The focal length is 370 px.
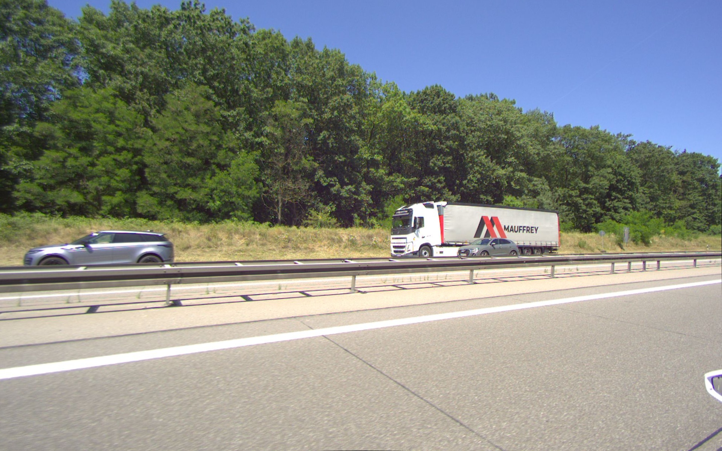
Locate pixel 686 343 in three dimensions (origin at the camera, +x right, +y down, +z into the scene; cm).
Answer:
(439, 150, 503)

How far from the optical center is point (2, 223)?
70.6 ft

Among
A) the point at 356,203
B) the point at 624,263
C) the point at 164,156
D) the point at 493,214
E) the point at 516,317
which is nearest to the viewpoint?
the point at 516,317

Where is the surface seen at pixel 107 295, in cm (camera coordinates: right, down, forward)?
(-529, 134, 765)

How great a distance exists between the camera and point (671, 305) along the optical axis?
7558mm

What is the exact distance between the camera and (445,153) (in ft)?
182

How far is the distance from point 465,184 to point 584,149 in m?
30.0

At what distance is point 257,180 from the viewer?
37.8m

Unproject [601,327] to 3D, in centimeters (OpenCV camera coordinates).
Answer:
(365, 146, 568)

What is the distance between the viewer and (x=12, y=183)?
28.6 meters

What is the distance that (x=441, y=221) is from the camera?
26.0 m

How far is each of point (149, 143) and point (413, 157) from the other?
3647 centimetres

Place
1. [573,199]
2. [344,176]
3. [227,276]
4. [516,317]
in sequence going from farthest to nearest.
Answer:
[573,199] > [344,176] > [227,276] > [516,317]

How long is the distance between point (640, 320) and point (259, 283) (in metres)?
8.31

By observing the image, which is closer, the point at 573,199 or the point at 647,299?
the point at 647,299

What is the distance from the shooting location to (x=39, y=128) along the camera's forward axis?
29.6 metres

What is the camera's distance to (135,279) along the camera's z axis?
6.40m

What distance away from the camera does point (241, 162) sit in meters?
35.6

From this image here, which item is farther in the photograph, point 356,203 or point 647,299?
point 356,203

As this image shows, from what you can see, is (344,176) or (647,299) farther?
(344,176)

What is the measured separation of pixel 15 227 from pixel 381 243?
25.3 metres

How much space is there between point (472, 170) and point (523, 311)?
54.5 m

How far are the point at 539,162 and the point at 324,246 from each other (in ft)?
205
